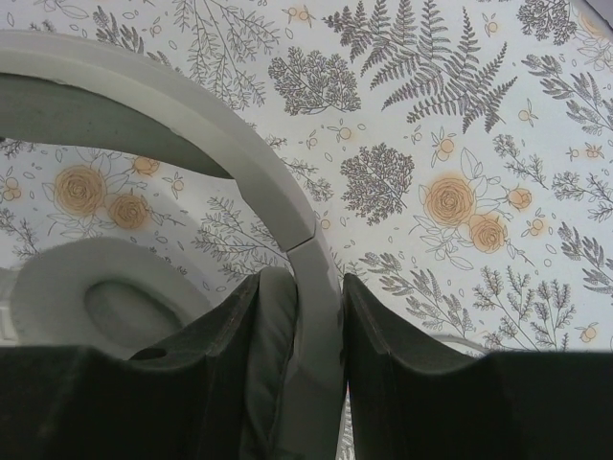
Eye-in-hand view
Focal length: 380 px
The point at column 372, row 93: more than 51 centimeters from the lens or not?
No.
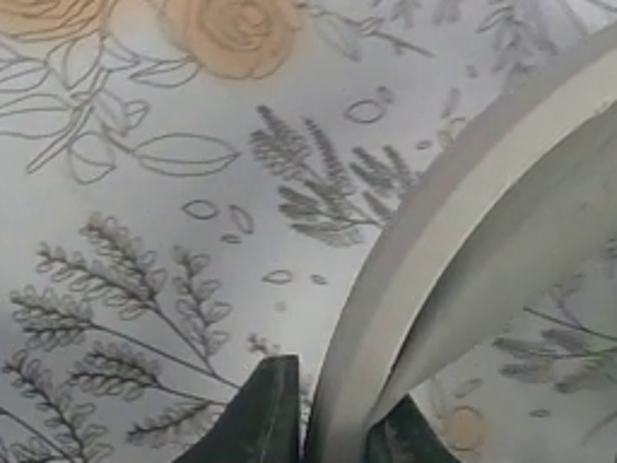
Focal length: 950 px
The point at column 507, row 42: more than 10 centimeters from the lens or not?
Yes.
